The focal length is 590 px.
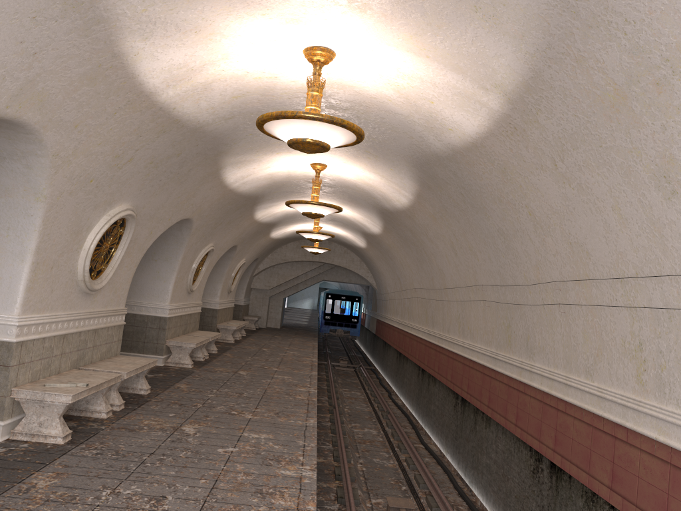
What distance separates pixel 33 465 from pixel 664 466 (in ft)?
16.9

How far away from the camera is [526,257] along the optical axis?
6.80m

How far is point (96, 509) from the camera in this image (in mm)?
4410

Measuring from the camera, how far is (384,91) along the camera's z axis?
616 centimetres

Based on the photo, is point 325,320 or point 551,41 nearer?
point 551,41

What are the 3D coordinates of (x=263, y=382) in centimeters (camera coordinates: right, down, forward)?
(-144, 239, 1107)

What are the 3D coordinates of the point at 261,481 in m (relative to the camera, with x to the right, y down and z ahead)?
(-0.73, 2.09, 5.45)

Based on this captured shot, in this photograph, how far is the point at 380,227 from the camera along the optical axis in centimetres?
1455

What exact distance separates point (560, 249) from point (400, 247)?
863cm

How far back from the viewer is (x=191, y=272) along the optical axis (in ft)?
42.6

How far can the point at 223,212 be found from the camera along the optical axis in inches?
477

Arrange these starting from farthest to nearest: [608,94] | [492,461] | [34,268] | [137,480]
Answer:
[492,461] > [34,268] > [137,480] > [608,94]

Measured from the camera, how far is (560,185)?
5210 mm

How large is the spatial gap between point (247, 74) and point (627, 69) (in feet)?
12.1

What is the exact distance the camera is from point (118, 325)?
8.91 metres

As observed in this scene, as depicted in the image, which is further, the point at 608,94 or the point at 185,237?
the point at 185,237

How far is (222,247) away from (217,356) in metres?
2.74

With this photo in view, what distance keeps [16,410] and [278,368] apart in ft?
24.9

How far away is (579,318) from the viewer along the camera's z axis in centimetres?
574

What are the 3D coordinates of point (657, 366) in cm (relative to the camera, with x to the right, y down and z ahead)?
(239, 83, 445)

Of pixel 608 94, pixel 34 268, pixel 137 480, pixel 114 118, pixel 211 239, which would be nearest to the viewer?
pixel 608 94

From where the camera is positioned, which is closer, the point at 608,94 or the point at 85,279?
the point at 608,94

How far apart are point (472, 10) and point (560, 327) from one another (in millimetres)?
3543
